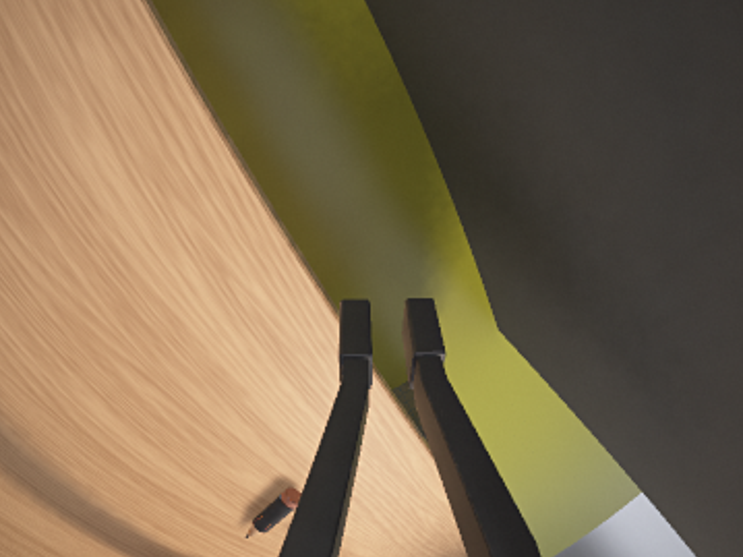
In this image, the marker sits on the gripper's left.
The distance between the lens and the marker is 12.5 inches.
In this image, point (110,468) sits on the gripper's left.
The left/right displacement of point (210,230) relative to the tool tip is 3.5 inches to the left.
